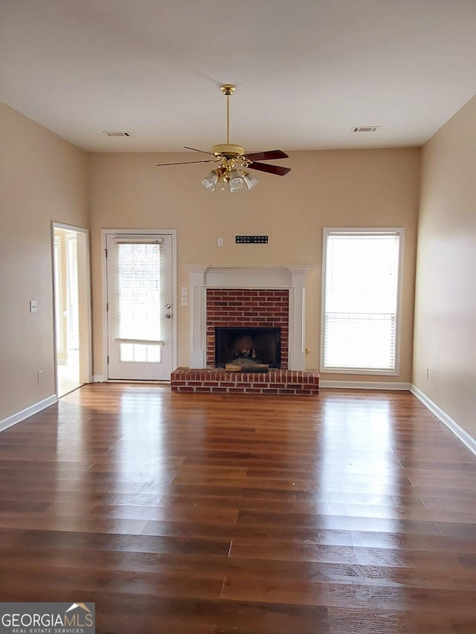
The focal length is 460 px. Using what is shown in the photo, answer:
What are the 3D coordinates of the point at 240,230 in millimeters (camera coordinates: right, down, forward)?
(35, -1157, 6180)

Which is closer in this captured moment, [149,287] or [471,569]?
[471,569]

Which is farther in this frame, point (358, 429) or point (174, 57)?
point (358, 429)

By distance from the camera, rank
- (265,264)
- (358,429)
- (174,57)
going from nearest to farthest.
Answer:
(174,57), (358,429), (265,264)

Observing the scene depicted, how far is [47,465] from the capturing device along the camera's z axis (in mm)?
3617

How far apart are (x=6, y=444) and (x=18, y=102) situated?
3.13 m

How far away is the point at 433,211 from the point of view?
17.6 feet

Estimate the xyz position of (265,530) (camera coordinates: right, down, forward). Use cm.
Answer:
(16, 124, 271)

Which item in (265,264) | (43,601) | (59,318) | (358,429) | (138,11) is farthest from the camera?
(59,318)

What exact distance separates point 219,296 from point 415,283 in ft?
8.37

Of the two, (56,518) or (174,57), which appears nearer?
(56,518)

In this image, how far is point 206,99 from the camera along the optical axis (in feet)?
14.0

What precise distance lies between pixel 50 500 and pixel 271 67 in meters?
3.50

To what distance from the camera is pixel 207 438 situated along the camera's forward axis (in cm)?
421

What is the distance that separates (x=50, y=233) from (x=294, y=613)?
460cm

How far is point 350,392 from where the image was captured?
5969 millimetres

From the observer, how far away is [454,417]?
177 inches

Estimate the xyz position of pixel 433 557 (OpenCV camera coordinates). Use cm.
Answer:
(104, 127, 247)

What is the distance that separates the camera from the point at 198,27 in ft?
9.86

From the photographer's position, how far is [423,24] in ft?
9.60

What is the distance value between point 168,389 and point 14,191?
2.94 metres

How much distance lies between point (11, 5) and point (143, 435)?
3358mm

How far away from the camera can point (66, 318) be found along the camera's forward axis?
7.79m
